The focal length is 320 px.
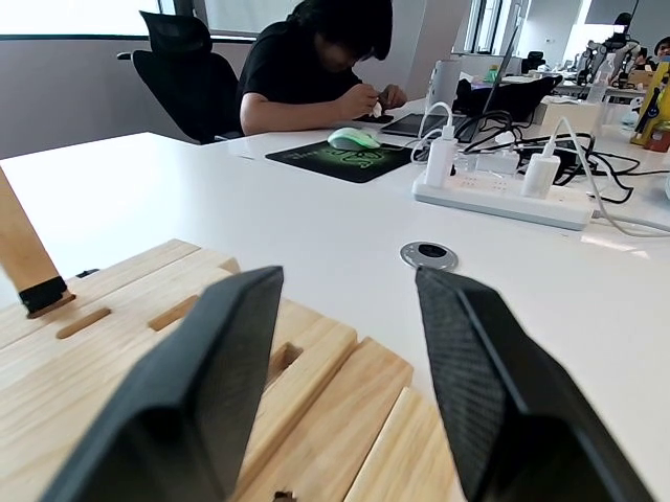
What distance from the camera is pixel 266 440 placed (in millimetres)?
139

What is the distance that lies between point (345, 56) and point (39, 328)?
40.61 inches

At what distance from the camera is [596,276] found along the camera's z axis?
30.1 centimetres

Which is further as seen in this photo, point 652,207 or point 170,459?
point 652,207

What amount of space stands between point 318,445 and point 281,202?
1.158 ft

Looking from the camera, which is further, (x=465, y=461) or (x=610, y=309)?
(x=610, y=309)

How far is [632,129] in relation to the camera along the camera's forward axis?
100.5 centimetres

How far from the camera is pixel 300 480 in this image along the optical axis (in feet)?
0.425

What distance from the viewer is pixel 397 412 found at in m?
0.157

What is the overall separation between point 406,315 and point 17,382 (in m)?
0.238

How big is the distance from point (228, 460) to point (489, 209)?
0.430m

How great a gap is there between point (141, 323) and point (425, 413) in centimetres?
17.8

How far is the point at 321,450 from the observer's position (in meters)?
0.141

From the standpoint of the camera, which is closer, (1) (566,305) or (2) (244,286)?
(2) (244,286)

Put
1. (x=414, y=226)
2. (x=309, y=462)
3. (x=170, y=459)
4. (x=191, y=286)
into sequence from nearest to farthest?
(x=170, y=459), (x=309, y=462), (x=191, y=286), (x=414, y=226)

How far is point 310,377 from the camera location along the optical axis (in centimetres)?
16.8

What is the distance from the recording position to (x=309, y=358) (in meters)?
0.179

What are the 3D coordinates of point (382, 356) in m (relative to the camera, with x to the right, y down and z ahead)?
(0.024, 0.053, 0.186)

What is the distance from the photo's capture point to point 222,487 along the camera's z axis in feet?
0.218

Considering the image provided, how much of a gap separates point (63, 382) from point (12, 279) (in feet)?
0.283

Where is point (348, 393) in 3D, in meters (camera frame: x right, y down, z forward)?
(0.004, 0.067, 0.165)

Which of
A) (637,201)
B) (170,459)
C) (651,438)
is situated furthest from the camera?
(637,201)

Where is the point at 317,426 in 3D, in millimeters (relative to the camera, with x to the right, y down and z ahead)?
(-11, 76, 149)
